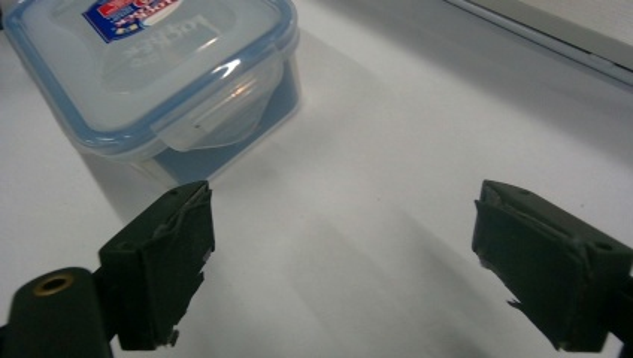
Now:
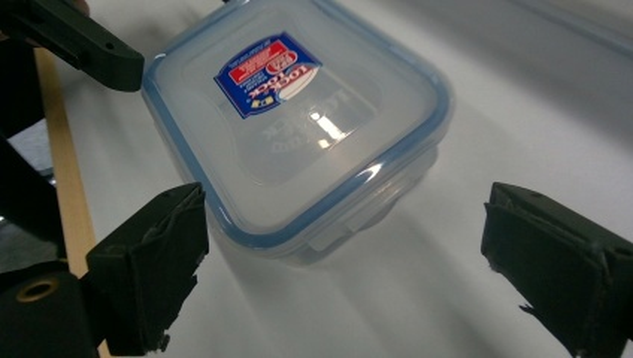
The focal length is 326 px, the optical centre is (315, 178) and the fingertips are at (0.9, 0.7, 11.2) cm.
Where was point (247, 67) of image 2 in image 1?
[116, 3]
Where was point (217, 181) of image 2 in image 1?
[75, 96]
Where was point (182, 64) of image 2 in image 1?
[51, 5]
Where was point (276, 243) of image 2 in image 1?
[123, 134]
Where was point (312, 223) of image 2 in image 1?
[163, 116]
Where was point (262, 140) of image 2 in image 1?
[122, 59]
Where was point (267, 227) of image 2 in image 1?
[120, 125]
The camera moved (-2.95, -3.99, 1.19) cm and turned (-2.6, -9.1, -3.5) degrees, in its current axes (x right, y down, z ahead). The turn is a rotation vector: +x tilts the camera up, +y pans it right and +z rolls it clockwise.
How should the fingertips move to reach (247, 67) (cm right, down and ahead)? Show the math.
In image 1: (116, 3)
Lens distortion: small
Without the rotation = (116, 3) rotated by (2.6, 9.1, 3.5) degrees = (188, -12)
Disparity in y = -12 - 67 = -79 px
Pixels from centre = -12 - 178 = -190 px
Depth = (focal length * move down - pixels from centre * move ahead) / disparity = (326 * (-3.99) - (-190) * 1.19) / (-79) = (-1300.74 - (-226.1)) / (-79) = -1074.64 / (-79) = 13.6 cm
Right of the camera = (x - centre x) * depth / focal length = (247 - 315) * 13.6 / 326 = -2.8 cm
Down from the camera = (y - centre y) * depth / focal length = (67 - 178) * 13.6 / 326 = -4.6 cm
Offset = (right, down, depth) - fingertips = (-2.8, -4.6, 13.6) - (0.9, 0.7, 11.2) = (-3.7, -5.3, 2.4) cm
Between the fingers? no
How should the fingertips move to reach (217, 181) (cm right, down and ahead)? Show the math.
In image 1: (75, 96)
Lens distortion: small
Without the rotation = (75, 96) rotated by (2.6, 9.1, 3.5) degrees = (150, 77)
Disparity in y = 77 - 181 = -104 px
Pixels from centre = 77 - 178 = -101 px
Depth = (focal length * move down - pixels from centre * move ahead) / disparity = (326 * (-3.99) - (-101) * 1.19) / (-104) = (-1300.74 - (-120.19)) / (-104) = -1180.55 / (-104) = 11.4 cm
Right of the camera = (x - centre x) * depth / focal length = (217 - 315) * 11.4 / 326 = -3.4 cm
Down from the camera = (y - centre y) * depth / focal length = (181 - 178) * 11.4 / 326 = 0.1 cm
Offset = (right, down, depth) - fingertips = (-3.4, 0.1, 11.4) - (0.9, 0.7, 11.2) = (-4.3, -0.6, 0.2) cm
Between the fingers? maybe
